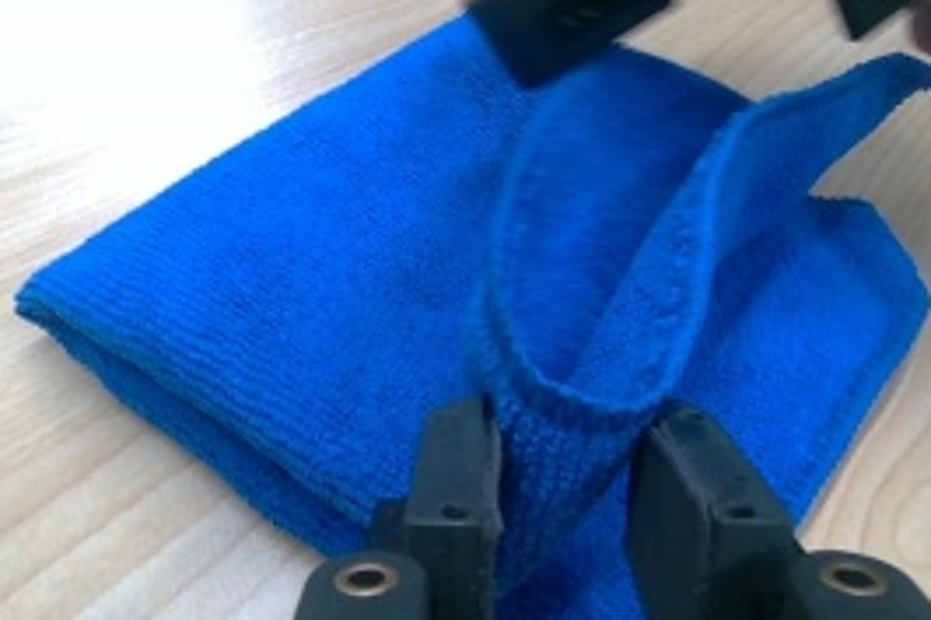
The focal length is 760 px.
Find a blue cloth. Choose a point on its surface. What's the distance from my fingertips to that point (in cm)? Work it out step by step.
Where the fingertips would meet: pixel (548, 467), depth ≈ 11.4 cm
Blue cloth: pixel (558, 250), depth ≈ 16.7 cm
Ahead = object depth − fingertip depth = 16.7 − 11.4 = 5.3 cm
Right of the fingertips ≈ 0.7 cm
Down from the fingertips ≈ -4.4 cm
Distance = √(ahead² + right² + down²) = √(5.3² + 0.7² + (-4.4)²) = 6.9 cm
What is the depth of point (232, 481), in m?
0.140
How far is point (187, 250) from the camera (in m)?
0.152
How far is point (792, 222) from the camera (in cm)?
19.0
